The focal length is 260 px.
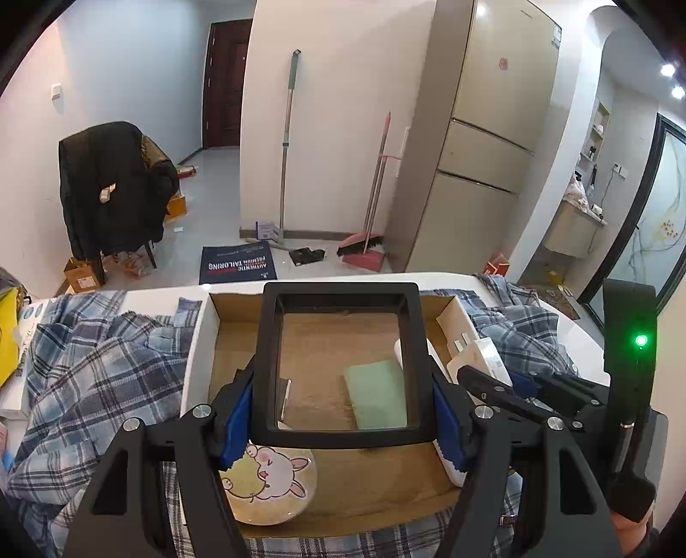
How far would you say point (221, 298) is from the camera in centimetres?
20.9

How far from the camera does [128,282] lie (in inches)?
45.85

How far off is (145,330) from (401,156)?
1.534 metres

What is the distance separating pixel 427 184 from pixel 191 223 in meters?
1.630

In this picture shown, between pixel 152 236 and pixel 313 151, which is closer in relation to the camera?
pixel 152 236

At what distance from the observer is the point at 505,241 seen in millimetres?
1514

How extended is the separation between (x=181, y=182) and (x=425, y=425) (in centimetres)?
306.7

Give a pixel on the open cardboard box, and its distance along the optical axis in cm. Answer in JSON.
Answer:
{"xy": [223, 344], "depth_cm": 21.6}

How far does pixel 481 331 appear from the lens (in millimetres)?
275

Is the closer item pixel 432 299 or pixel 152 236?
pixel 432 299

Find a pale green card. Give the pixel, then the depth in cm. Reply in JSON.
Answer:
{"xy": [377, 399], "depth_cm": 19.9}

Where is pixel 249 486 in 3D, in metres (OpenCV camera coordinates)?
(-0.050, 0.106, 0.106)

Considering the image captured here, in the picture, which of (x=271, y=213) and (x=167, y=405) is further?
(x=271, y=213)

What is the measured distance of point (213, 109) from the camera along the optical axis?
2906mm

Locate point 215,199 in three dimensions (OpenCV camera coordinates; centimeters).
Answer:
(-110.7, -78.4, 201.6)

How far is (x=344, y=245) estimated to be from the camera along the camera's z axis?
150.3cm

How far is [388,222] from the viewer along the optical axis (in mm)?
1638

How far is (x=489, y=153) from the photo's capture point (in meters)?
0.940

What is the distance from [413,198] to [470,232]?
1.147ft

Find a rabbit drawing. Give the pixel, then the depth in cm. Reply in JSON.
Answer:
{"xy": [268, 485], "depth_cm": 10.9}
